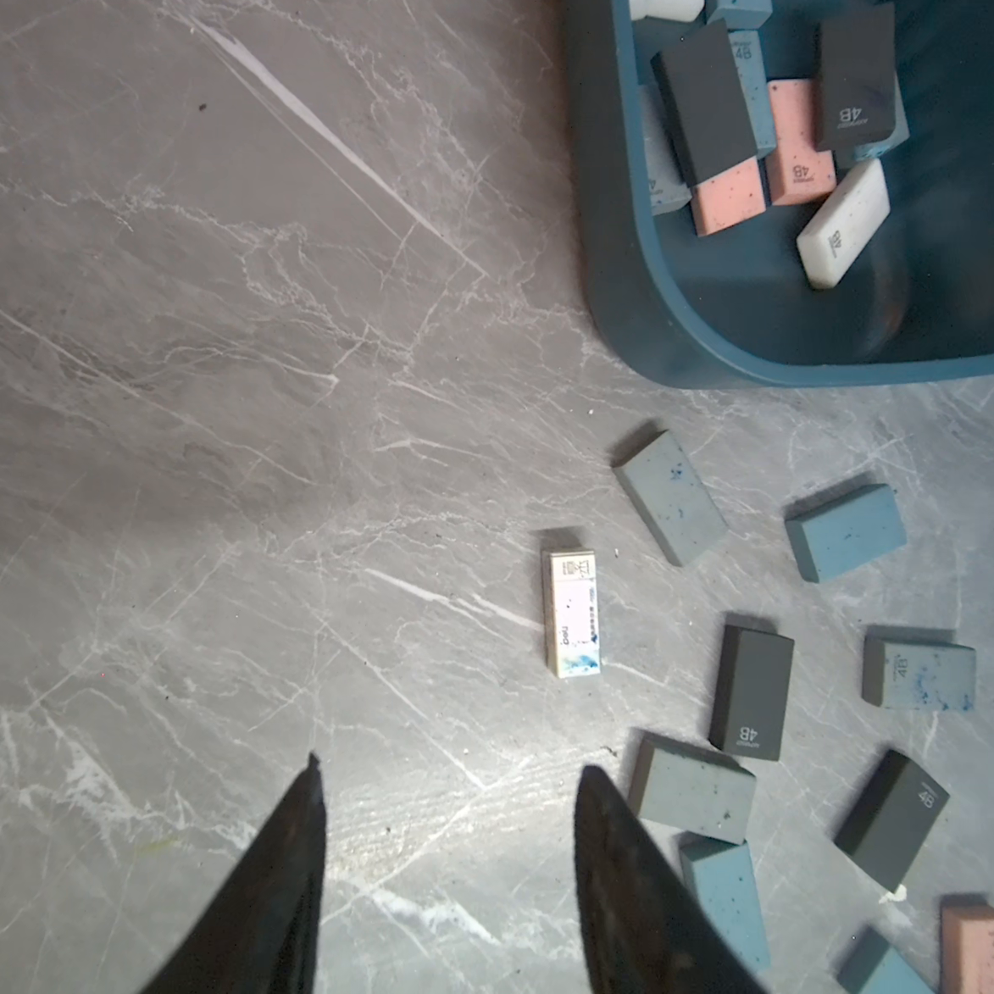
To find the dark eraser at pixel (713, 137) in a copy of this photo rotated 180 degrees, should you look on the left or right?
Left.

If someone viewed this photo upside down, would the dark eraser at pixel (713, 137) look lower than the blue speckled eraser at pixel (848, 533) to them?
Yes.

